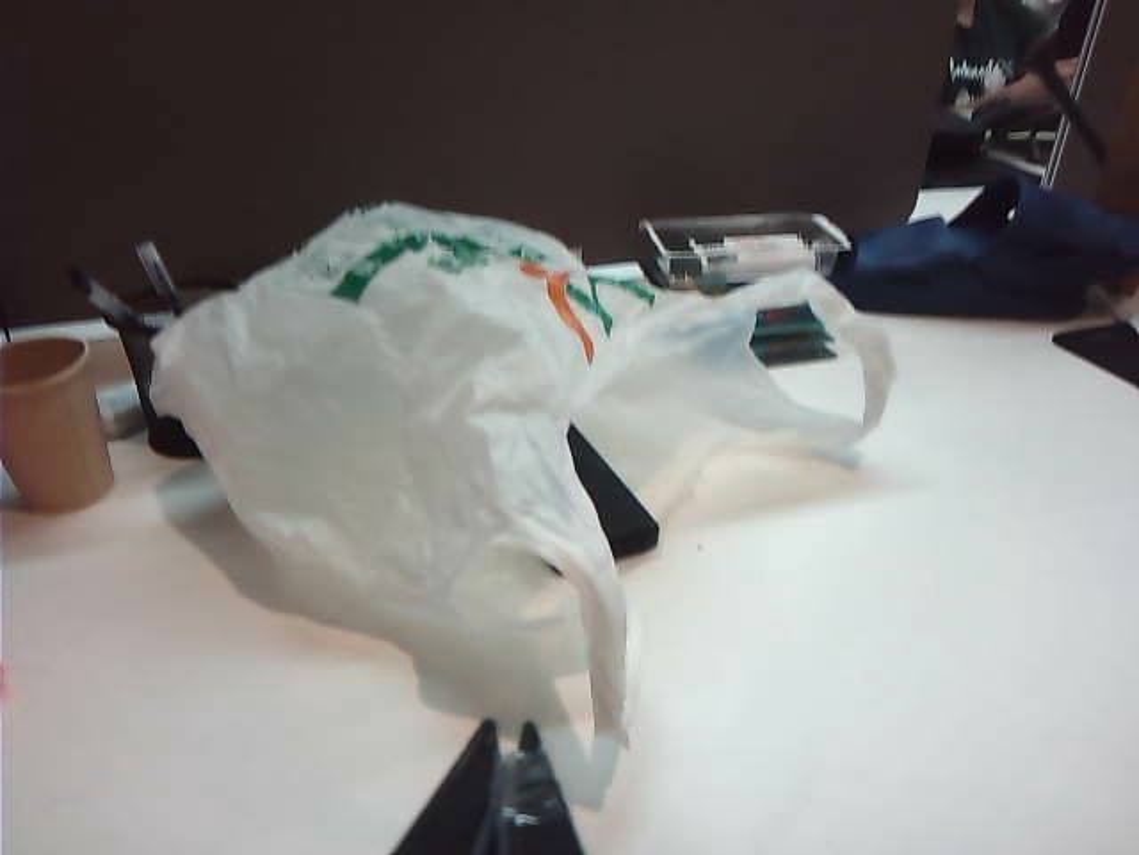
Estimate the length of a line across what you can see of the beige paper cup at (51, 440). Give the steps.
Real size ≈ 11.2 cm
Endpoints: (32, 339), (65, 510)
Apparent size = √((65 − 32)² + (510 − 339)²) = 174 px
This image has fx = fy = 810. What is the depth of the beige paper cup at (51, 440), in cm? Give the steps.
Depth = focal length × real size / apparent size = 810 × 11.2 / 174 = 52.1 cm
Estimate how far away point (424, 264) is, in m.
0.422
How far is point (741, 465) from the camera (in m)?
0.567
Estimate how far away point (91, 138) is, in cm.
63.8
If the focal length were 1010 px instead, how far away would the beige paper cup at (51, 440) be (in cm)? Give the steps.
Depth = focal length × real size / apparent size = 1010 × 11.2 / 174 = 65.0 cm
